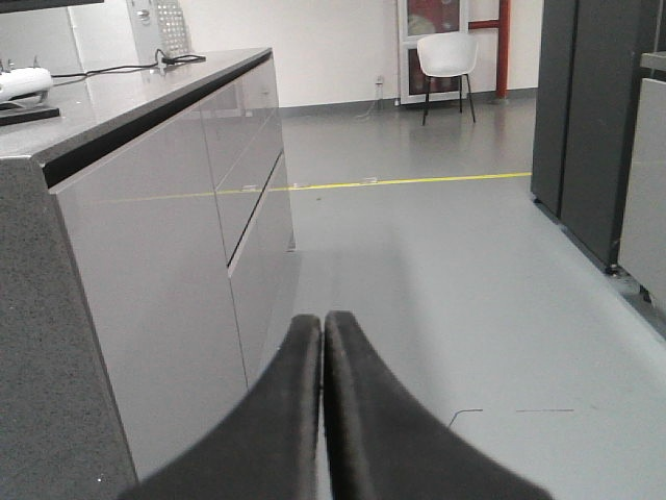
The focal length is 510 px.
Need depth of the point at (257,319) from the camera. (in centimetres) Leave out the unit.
147.8
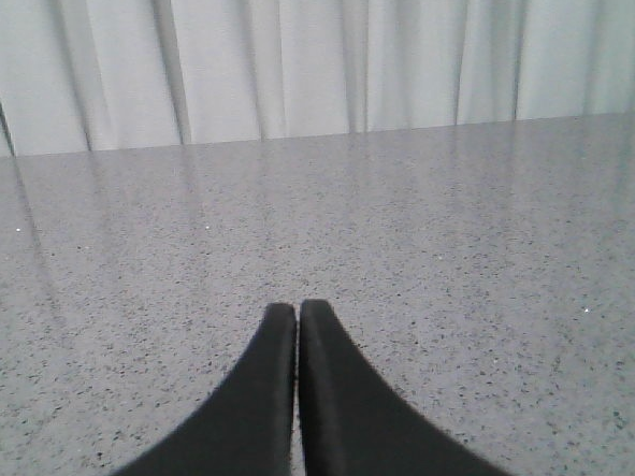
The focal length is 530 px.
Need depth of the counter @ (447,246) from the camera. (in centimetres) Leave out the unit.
42.0
